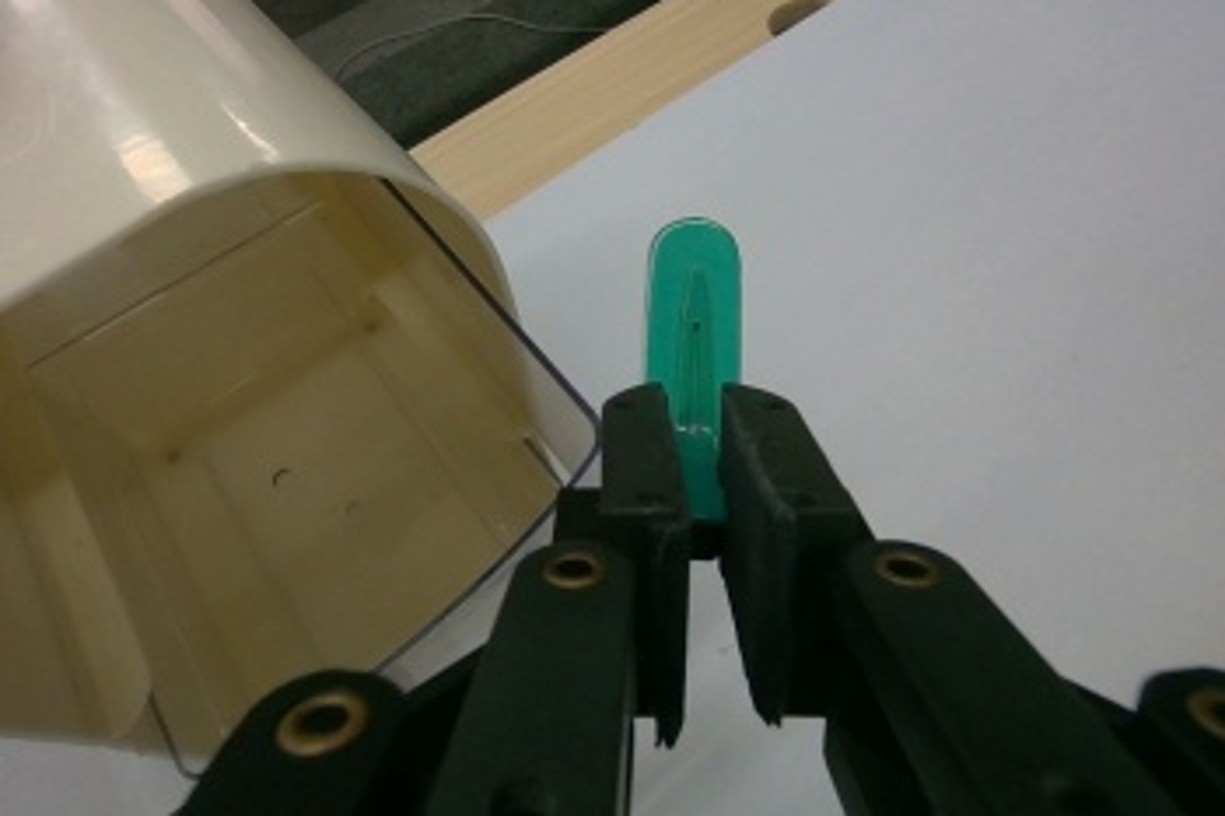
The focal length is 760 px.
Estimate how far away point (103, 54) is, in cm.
11.7
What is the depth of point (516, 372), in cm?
18.0
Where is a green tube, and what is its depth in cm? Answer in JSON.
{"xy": [694, 348], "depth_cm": 13.2}
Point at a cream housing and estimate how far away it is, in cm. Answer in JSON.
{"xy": [222, 502], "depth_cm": 29.8}
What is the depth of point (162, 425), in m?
0.31
